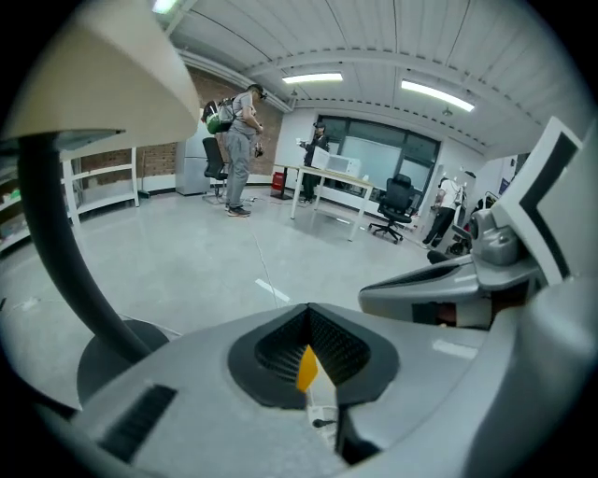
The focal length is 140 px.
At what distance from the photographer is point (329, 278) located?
102.8 centimetres

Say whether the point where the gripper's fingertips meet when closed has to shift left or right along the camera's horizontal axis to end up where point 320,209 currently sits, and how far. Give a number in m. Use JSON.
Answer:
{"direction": "right", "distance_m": 0.330}

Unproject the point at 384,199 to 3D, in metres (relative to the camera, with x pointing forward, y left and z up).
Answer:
(2.302, -1.450, 0.663)

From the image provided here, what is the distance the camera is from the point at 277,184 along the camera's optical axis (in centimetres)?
405.8

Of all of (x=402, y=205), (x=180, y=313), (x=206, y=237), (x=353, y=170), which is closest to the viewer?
(x=180, y=313)

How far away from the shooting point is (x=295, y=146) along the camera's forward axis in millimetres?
3906

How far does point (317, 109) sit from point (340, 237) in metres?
3.90

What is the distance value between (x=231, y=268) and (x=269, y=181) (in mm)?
4290

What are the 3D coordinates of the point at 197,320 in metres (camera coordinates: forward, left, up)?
(0.523, 0.507, -0.406)

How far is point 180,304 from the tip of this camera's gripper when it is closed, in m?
0.84

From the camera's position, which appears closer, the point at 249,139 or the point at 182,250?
the point at 182,250

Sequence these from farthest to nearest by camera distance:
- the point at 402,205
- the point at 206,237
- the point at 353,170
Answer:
the point at 402,205 > the point at 353,170 > the point at 206,237

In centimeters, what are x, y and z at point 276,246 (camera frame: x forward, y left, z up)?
(128.9, 25.5, -9.1)

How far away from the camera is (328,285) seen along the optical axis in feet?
3.15

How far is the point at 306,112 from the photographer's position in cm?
342.2

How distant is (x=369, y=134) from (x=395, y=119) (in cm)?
82.6

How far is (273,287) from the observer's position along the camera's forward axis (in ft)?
2.79

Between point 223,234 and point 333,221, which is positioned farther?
point 333,221

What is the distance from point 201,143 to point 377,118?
399.5cm

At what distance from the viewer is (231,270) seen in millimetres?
885

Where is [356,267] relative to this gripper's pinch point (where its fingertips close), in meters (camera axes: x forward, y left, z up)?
(1.129, -0.476, -0.235)

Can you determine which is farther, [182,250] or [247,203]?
[247,203]

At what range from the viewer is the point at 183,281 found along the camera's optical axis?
2.242 feet

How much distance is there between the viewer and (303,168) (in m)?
1.71

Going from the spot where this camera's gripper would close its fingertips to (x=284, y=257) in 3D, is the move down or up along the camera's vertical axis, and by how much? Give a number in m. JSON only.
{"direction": "down", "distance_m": 0.122}

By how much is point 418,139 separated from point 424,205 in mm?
1793

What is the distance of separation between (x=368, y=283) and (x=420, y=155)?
3935mm
